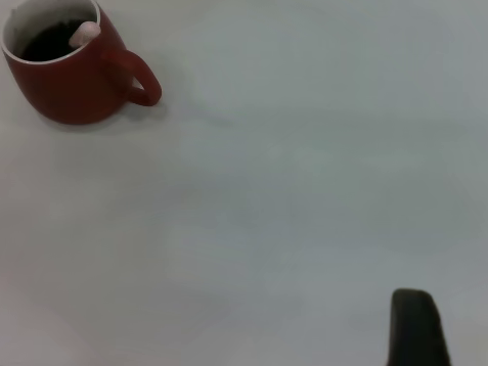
(1) At what distance from the camera does the cup appear? Roughly is fine.
Solution: It's 20 in away.
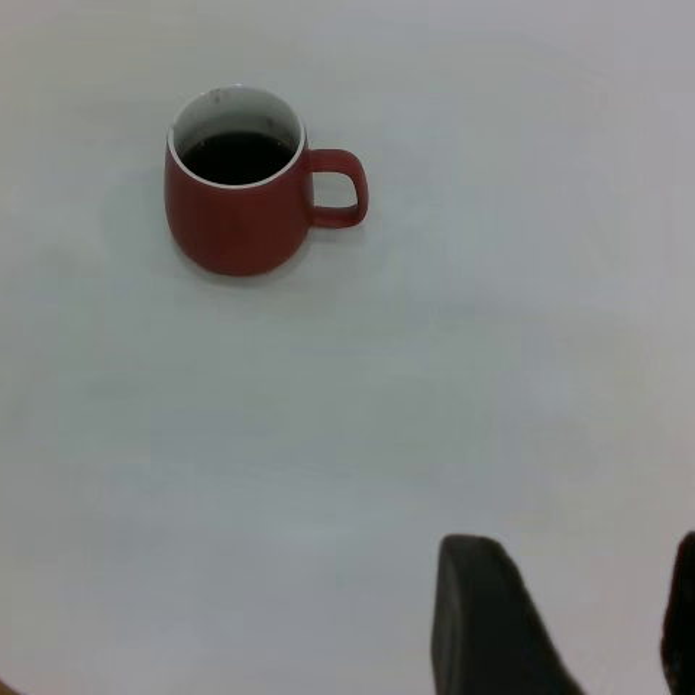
(2) At what distance from the camera does the red cup appear? Roughly is fine.
Solution: It's 20 in away.
